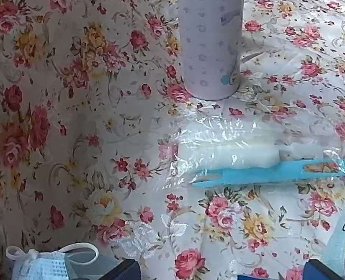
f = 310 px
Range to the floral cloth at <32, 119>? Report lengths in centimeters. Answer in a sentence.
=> The camera is separated from the floral cloth at <32, 119> by 20.1 cm.
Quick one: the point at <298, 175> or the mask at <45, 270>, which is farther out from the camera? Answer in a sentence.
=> For the mask at <45, 270> versus the point at <298, 175>, the deeper object is the point at <298, 175>.
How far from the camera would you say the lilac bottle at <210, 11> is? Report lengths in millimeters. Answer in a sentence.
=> The camera sees the lilac bottle at <210, 11> at a depth of 255 mm.
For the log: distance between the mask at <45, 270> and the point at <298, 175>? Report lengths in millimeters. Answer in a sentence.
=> The mask at <45, 270> and the point at <298, 175> sit about 203 mm from each other.
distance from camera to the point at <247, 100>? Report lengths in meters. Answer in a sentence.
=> The point at <247, 100> sits 0.327 m from the camera.
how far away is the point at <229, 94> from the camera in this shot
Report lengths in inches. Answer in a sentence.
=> From the lens, the point at <229, 94> is about 13.1 in away.
